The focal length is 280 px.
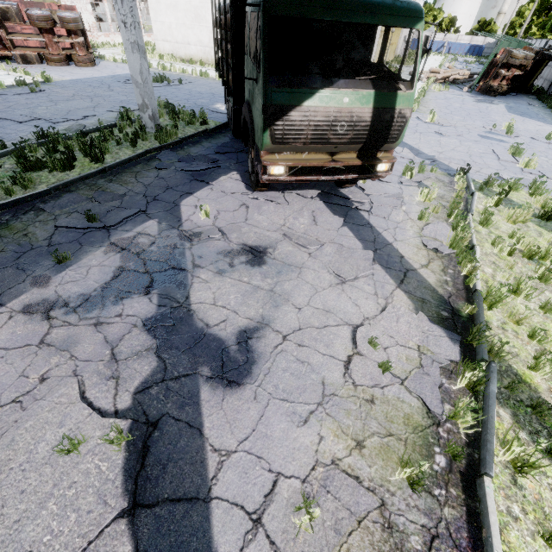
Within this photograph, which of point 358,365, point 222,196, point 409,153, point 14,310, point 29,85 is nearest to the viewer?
point 358,365

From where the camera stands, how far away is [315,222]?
614 centimetres

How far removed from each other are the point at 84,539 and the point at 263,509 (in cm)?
147

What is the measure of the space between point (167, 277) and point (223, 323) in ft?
4.62

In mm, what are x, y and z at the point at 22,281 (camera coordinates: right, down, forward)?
(-4006, 89, 4367)

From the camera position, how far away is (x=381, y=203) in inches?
279

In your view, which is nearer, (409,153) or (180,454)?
(180,454)

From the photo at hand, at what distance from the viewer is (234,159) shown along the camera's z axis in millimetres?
8711

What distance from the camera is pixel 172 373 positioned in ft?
11.2

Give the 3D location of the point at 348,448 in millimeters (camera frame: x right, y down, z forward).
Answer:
(776, 1841, 2938)

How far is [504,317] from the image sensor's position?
176 inches

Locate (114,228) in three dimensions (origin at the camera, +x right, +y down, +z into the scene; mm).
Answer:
(-3268, -967, 5578)

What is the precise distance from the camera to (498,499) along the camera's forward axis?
2697mm

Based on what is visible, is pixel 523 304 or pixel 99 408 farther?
pixel 523 304

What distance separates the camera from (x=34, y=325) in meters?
3.79

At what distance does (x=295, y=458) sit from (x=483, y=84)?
29.9 meters

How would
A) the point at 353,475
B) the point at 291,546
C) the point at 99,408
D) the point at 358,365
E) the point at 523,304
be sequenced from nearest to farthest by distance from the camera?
the point at 291,546 < the point at 353,475 < the point at 99,408 < the point at 358,365 < the point at 523,304

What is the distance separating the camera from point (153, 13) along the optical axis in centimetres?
2362

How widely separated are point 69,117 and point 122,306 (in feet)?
35.3

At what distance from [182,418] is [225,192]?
17.7 ft

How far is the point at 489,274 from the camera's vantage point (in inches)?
208

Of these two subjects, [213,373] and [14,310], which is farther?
[14,310]

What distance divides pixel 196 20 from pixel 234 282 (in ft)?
92.1
